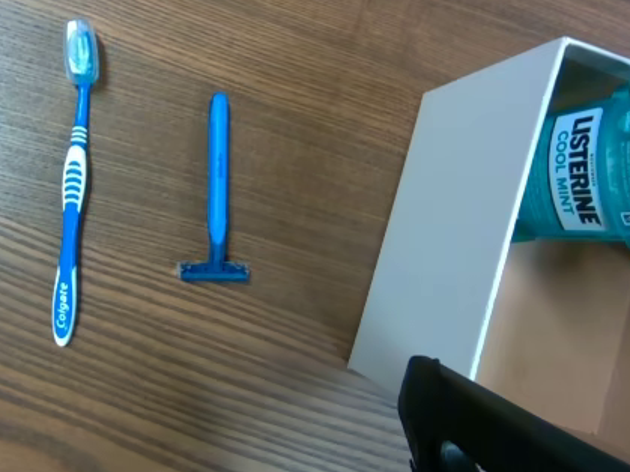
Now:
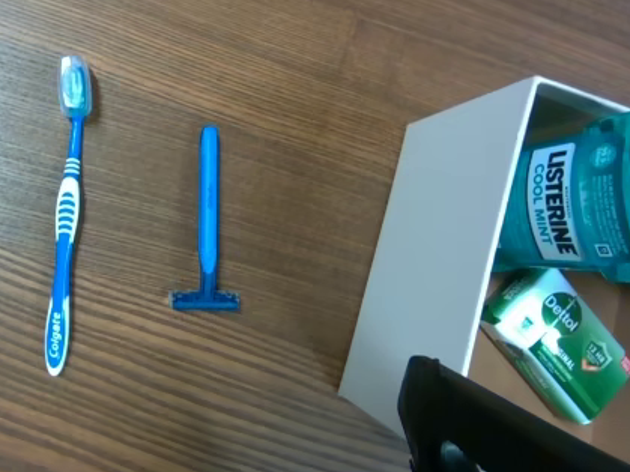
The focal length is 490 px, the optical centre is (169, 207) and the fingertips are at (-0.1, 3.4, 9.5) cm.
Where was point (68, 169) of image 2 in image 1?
[74, 137]
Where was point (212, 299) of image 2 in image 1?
[221, 271]
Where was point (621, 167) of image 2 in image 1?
out of view
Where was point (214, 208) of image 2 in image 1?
[223, 178]
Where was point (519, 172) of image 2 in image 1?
[542, 138]
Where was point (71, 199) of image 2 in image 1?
[78, 168]
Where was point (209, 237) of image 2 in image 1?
[219, 209]
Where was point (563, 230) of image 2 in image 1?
[586, 199]
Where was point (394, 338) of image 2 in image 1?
[403, 320]
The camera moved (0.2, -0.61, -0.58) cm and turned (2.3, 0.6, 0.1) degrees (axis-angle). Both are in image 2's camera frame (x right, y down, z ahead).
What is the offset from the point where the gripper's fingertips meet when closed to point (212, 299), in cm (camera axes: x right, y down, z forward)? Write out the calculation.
In image 1: (221, 271)
Lens distortion: small
With the camera's turn undone = (221, 271) rotated by (-2.3, -0.6, -0.1) degrees = (216, 291)
Parallax in y = 291 − 299 = -8 px, too small to triangulate
Depth by eye ≈ 29.9 cm
Right of the camera = (x − centre x) × depth ÷ focal length = (212 − 169) × 29.9 ÷ 490 = 2.6 cm
Down from the camera = (y − centre y) × depth ÷ focal length = (299 − 207) × 29.9 ÷ 490 = 5.6 cm
From the fingertips = (right, down, depth) − fingertips = (2.6, 5.6, 29.9) − (-0.1, 3.4, 9.5) = (2.7, 2.2, 20.4) cm
Is that point where the fingertips would close? no
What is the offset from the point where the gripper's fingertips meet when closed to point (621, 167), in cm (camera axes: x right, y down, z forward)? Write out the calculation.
In image 1: out of view, so can't triangulate
Depth by eye ≈ 20.5 cm
Right of the camera ≈ 19.2 cm
Down from the camera ≈ -1.7 cm
From the fingertips = (right, down, depth) − fingertips = (19.2, -1.7, 20.5) − (-0.1, 3.4, 9.5) = (19.3, -5.1, 11.0) cm
Is that point where the fingertips would close? no
